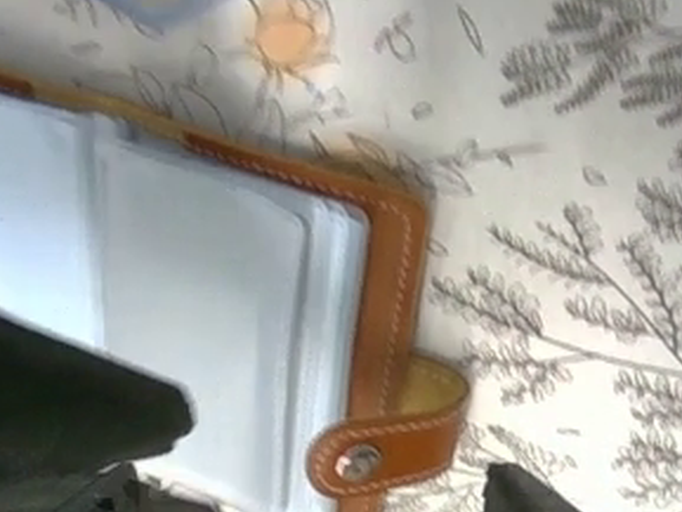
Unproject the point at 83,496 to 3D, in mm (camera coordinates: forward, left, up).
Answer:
(126, 32, -30)

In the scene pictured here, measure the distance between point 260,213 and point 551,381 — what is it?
0.239 feet

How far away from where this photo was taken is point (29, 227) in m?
0.256

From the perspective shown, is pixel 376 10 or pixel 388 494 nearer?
pixel 376 10

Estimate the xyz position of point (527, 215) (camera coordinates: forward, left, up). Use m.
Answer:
(0.208, -0.037, 0.008)

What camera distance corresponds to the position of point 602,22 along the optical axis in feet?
0.611

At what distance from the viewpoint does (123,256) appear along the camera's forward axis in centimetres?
24.8

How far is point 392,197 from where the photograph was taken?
8.39 inches

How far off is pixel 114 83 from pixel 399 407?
0.327ft

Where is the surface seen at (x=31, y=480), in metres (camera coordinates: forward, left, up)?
(0.155, 0.048, -0.035)

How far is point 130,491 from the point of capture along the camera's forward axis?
0.431ft

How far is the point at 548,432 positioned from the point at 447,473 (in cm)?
3.0

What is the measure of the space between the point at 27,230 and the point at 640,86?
0.151m

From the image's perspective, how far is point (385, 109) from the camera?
0.212 meters

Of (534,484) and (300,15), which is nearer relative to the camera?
(534,484)

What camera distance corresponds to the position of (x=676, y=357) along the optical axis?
20.7 cm

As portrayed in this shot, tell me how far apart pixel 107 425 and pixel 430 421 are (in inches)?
2.84

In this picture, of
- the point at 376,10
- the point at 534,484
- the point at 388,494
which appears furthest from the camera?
the point at 388,494

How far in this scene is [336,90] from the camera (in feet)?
0.704

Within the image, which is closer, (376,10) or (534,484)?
(534,484)

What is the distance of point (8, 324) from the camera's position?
0.585 ft

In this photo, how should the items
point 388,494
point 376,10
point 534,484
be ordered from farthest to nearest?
point 388,494
point 376,10
point 534,484

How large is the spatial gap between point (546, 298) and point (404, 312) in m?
0.031
